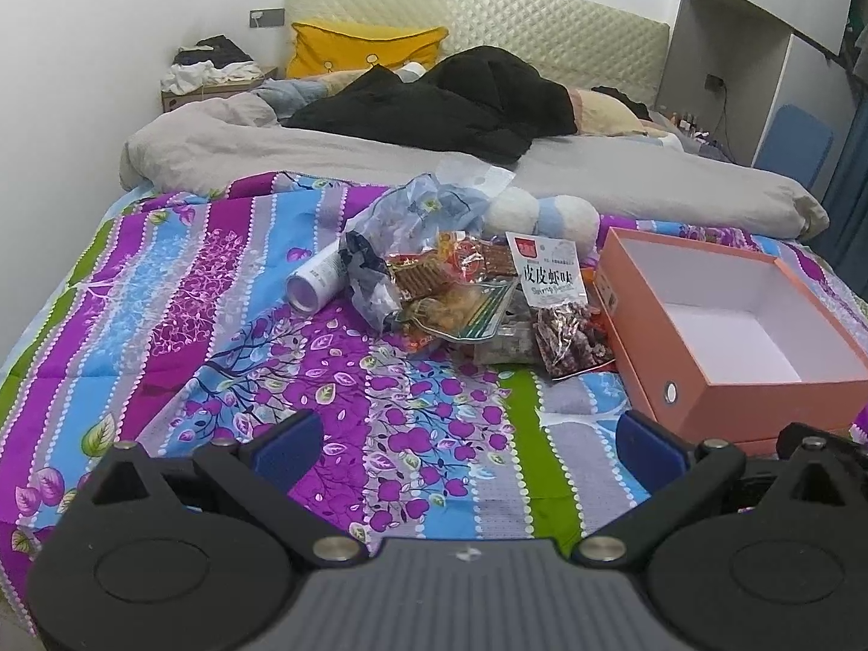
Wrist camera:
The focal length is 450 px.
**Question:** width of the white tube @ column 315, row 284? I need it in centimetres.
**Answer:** 5.6 centimetres

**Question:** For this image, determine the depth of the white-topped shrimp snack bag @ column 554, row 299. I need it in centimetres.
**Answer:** 54.6 centimetres

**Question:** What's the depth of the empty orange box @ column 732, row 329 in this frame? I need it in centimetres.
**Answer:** 64.0 centimetres

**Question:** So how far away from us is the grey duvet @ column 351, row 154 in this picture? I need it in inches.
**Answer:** 31.9 inches

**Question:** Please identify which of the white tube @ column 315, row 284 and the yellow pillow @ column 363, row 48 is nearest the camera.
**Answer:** The white tube

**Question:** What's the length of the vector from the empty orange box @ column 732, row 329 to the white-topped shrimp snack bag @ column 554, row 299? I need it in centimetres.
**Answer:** 33.4 centimetres

